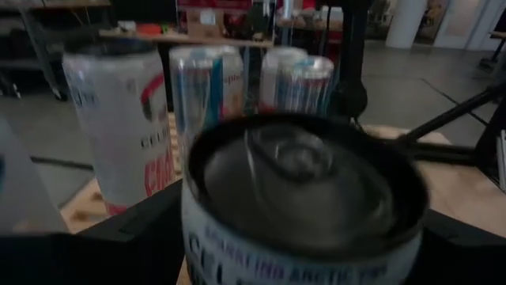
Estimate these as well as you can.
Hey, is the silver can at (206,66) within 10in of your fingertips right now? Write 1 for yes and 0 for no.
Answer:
1
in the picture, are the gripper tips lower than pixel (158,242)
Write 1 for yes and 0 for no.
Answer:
0
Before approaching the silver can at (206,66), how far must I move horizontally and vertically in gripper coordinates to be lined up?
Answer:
2.2in to the left / 1.7in up
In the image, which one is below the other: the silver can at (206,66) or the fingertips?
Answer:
the fingertips
